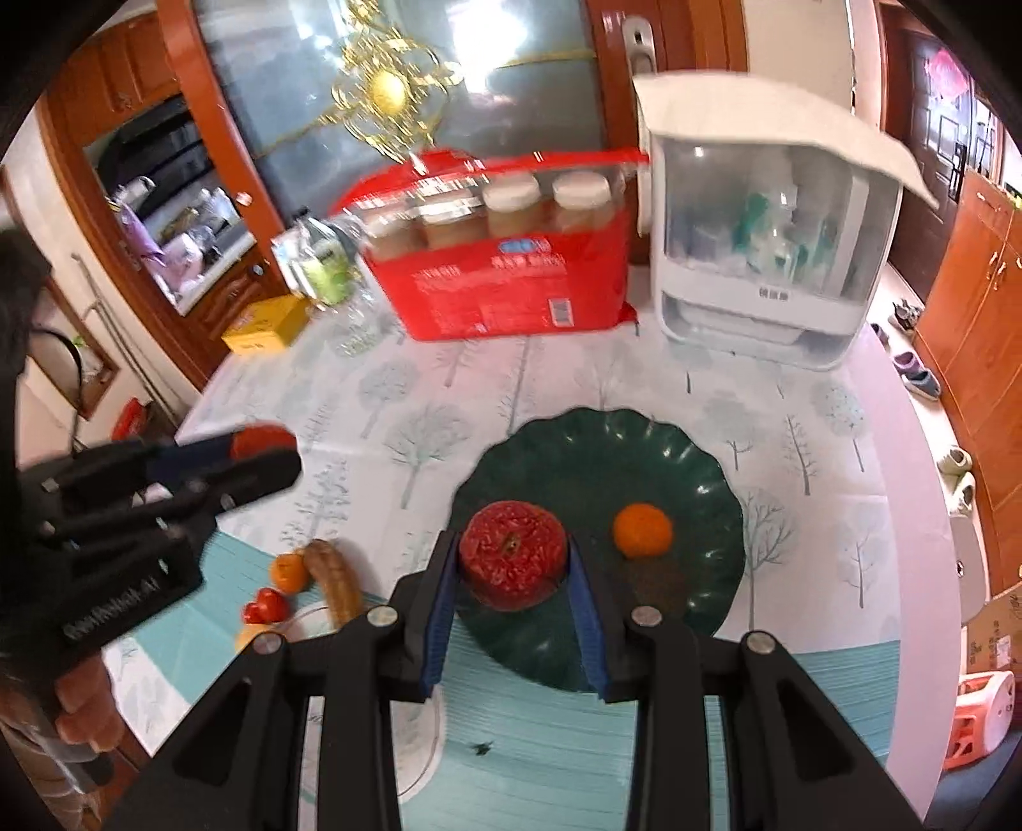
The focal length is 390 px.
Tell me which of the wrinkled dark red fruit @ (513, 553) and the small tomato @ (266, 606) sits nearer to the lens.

wrinkled dark red fruit

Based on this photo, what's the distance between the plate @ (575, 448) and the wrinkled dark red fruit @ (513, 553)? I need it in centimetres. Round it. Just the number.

25

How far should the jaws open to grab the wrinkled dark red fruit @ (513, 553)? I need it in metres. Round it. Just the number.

0.03

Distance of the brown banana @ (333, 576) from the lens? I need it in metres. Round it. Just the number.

0.30

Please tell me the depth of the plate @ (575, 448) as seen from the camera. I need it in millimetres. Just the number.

349

